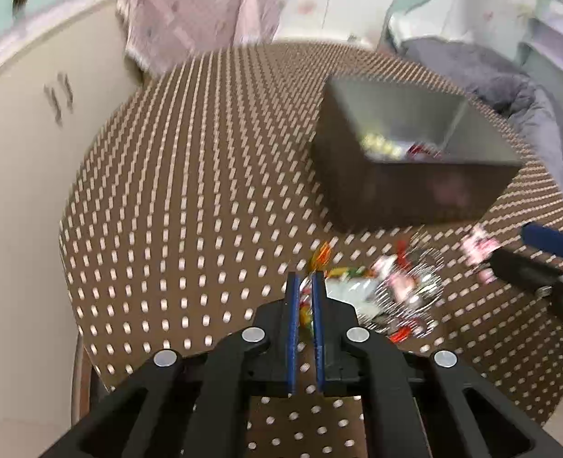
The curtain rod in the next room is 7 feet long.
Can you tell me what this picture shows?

A black gripper reaches over a dotted brown surface towards a small pile of colourful bits and silver chain, with an open grey box behind it.

Check which of the grey tin box seen at (394,197) and point (292,329) is farther from the camera. Answer in a sentence.

The grey tin box seen at (394,197) is the more distant one.

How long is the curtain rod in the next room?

7 feet

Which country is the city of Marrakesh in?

Marrakesh is in Morocco.

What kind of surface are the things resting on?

They are on a dark brown surface with a pattern of small pale dots.

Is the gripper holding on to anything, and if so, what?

It doesn't appear to be holding anything.

